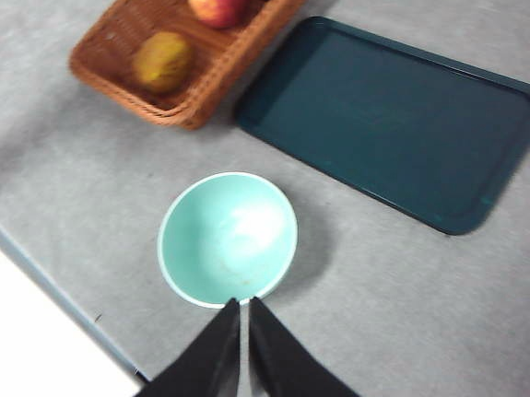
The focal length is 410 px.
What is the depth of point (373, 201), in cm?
38.2
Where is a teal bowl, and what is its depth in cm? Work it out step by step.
Location: (228, 231)
Edge pixels: (158, 239), (296, 239)
Size in pixels = 296 - 158 = 138 px
Real size: about 12.3 cm
Depth = focal length * real size / size in pixels = 410 * 12.3 / 138 = 36.5 cm
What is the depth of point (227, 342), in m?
0.093
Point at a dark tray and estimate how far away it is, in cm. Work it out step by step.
Location: (420, 129)
Edge pixels: (276, 53), (511, 171)
Size in pixels = sqrt((511 - 276)^2 + (171 - 53)^2) = 263 px
Real size: about 26.8 cm
Depth = focal length * real size / size in pixels = 410 * 26.8 / 263 = 41.8 cm
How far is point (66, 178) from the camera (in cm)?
49.1
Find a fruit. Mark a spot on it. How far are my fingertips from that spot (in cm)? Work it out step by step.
Where the fingertips would meet: at (245, 311), depth: about 12.3 cm
Fruit: at (164, 60), depth: about 45.4 cm
Forward = object depth - fingertip depth = 45.4 - 12.3 = 33.1 cm
Right of the fingertips: about -8.6 cm
Down from the fingertips: about -19.5 cm
Distance = sqrt(forward^2 + right^2 + down^2) = sqrt(33.1^2 + (-8.6)^2 + (-19.5)^2) = 39.4 cm
